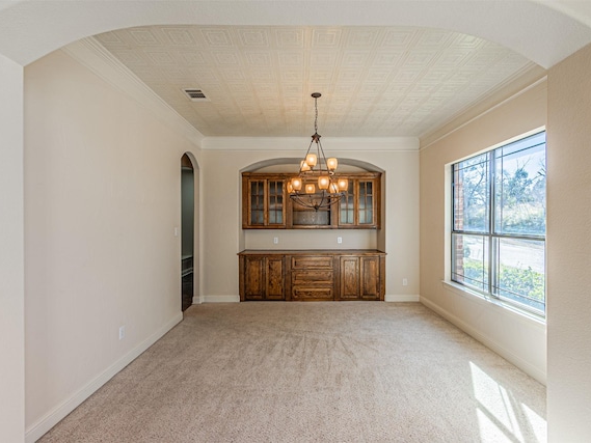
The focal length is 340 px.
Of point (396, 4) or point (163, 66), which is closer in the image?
point (396, 4)

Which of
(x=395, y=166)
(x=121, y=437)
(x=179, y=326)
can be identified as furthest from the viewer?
(x=395, y=166)

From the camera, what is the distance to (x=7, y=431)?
165 centimetres

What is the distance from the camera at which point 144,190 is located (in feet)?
12.4

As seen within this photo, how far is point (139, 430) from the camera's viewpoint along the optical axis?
2349 millimetres

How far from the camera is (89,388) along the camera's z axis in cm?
281

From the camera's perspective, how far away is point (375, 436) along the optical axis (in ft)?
7.35

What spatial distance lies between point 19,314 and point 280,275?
446 cm

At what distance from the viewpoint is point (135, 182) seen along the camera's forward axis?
141 inches

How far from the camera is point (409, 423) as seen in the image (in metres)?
2.37

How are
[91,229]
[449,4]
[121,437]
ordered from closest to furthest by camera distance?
[449,4] < [121,437] < [91,229]

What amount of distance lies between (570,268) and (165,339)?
13.2ft

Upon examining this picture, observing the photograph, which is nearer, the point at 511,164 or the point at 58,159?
the point at 58,159

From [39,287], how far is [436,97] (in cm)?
418

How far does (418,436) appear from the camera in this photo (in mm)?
2236

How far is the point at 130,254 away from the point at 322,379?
223 centimetres

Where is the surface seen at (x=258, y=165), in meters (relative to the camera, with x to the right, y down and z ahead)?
(-0.68, -1.02, 6.21)

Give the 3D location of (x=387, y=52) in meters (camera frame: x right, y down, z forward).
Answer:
(0.80, -1.46, 2.93)

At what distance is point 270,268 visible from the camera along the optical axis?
19.7 ft

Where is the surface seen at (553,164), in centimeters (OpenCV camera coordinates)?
(128, -28, 167)

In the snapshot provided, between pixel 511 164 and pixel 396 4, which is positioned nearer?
pixel 396 4

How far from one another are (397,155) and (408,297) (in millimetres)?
2509

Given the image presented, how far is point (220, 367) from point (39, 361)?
1.49m
